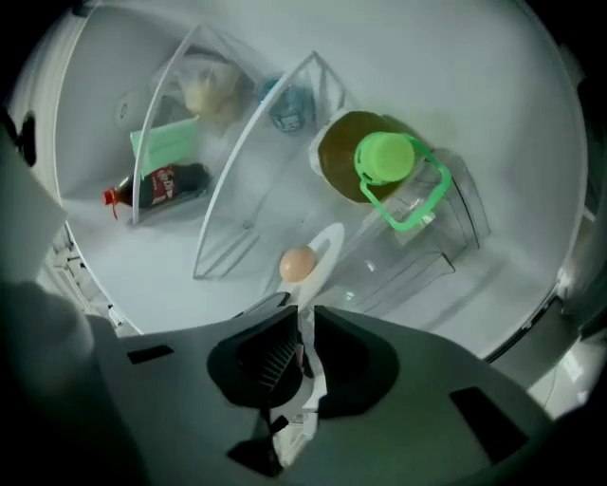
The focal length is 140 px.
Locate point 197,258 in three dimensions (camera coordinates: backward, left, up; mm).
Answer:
(-222, 190, -32)

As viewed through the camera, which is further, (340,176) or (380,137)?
(340,176)

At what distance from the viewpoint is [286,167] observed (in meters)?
0.393

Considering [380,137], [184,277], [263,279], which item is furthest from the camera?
[263,279]

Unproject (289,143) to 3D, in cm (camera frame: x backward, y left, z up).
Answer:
(-36.0, 4.1, 27.3)

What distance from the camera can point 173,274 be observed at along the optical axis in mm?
224

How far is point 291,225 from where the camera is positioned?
1.557ft

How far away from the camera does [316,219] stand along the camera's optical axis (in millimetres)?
452

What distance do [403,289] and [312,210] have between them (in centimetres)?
33.4

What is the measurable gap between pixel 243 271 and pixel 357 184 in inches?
13.12

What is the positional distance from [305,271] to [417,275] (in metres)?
0.150

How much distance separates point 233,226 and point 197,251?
24.4 centimetres

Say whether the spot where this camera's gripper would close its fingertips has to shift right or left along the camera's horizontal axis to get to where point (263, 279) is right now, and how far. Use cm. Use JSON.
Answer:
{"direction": "left", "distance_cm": 10.4}

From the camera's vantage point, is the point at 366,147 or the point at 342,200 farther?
the point at 342,200

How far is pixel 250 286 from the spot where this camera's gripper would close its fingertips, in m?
0.268

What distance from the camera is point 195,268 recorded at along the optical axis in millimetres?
237

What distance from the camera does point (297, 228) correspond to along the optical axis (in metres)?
0.477

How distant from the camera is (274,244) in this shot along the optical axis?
0.507 metres

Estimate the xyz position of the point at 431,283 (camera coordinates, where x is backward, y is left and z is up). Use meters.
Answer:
(-0.171, -0.192, -0.065)

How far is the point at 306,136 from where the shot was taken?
13.62 inches

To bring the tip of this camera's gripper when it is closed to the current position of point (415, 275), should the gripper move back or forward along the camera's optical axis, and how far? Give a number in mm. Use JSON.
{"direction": "forward", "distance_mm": 54}

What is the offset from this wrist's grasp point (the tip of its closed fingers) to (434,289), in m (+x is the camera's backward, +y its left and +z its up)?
(-0.054, -0.197, -0.019)

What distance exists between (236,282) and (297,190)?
0.306 metres

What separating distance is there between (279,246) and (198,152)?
42.5 cm

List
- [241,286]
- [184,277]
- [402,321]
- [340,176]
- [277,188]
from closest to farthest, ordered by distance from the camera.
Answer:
[340,176]
[402,321]
[184,277]
[241,286]
[277,188]

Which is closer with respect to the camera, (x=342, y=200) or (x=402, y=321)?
(x=402, y=321)

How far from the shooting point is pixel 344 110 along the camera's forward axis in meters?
0.104
